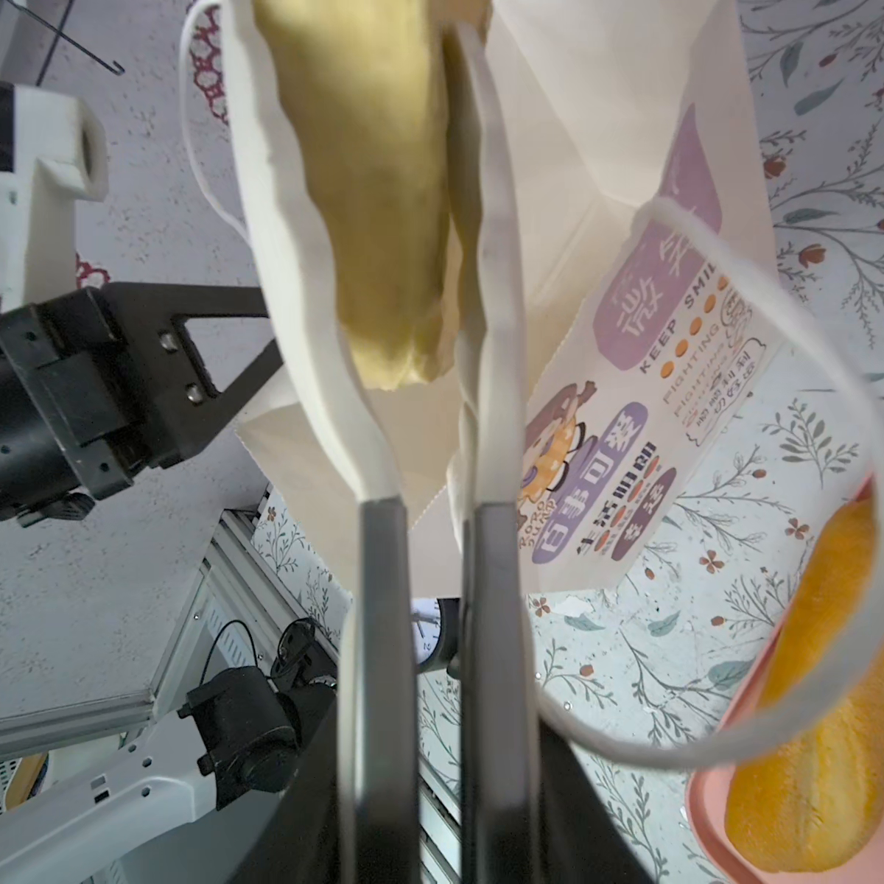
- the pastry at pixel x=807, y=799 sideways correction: Right: 19 centimetres.
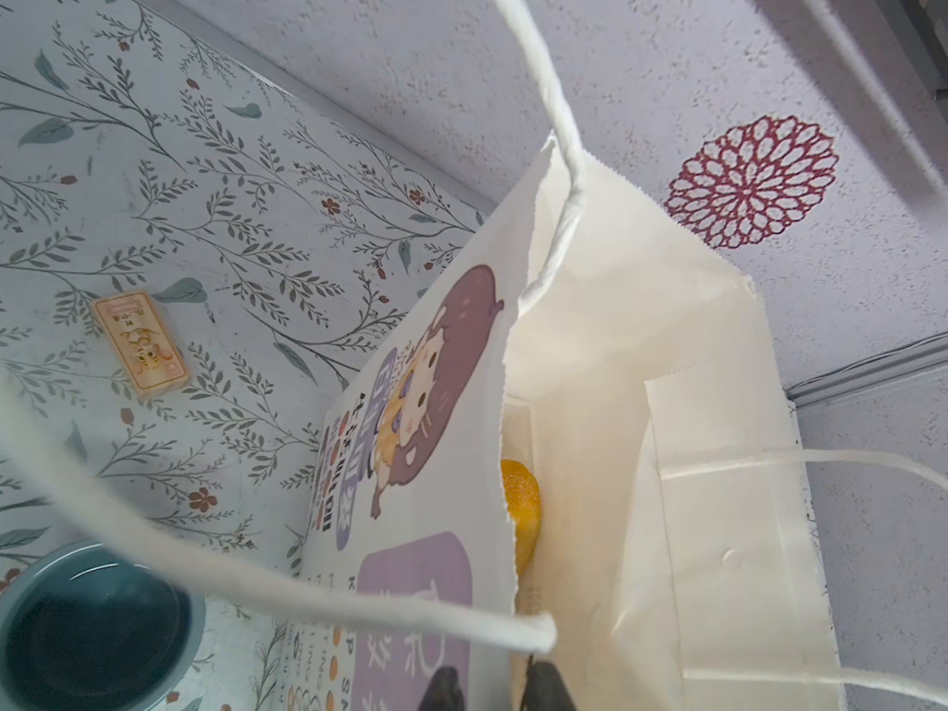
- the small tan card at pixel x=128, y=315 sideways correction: Left: 22 centimetres.
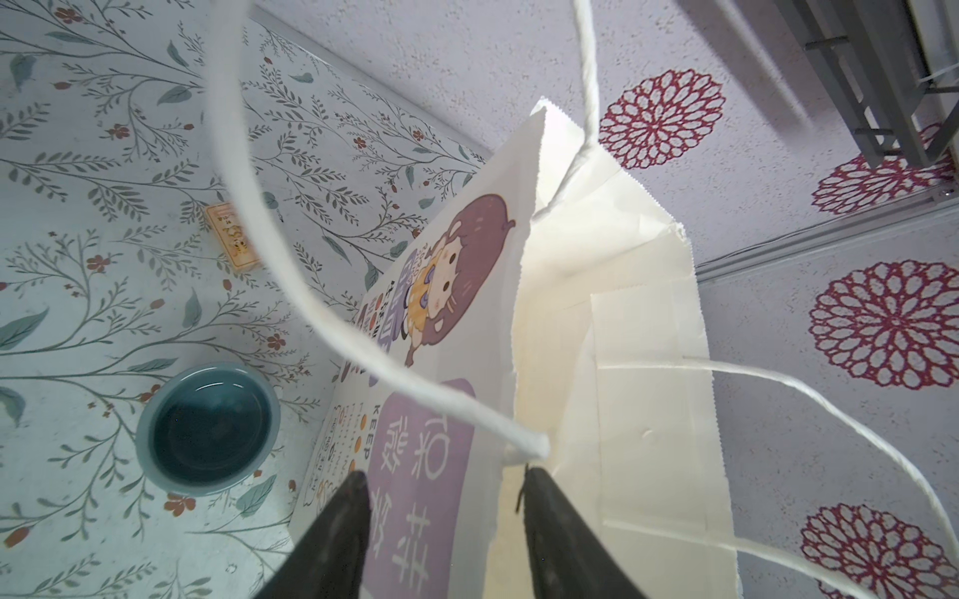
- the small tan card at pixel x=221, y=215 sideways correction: Left: 20 centimetres.
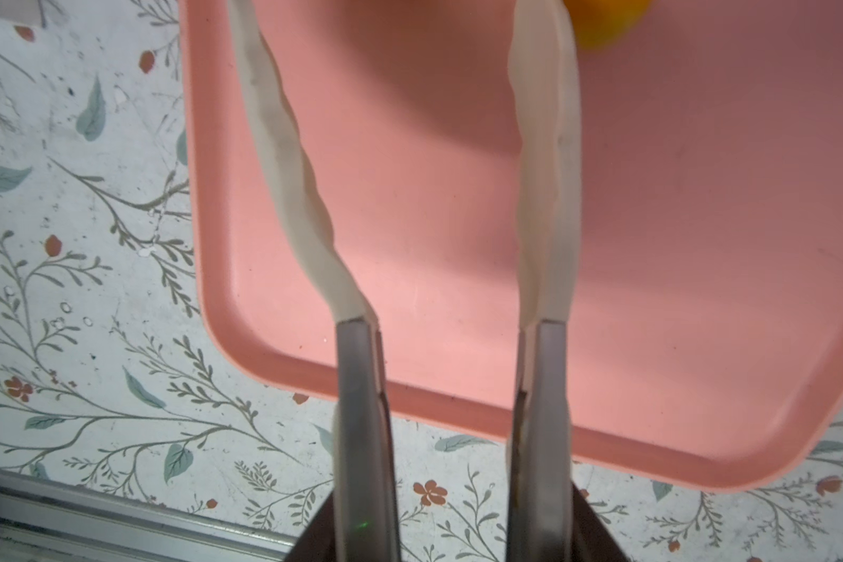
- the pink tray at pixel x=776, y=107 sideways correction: Right: 11 centimetres.
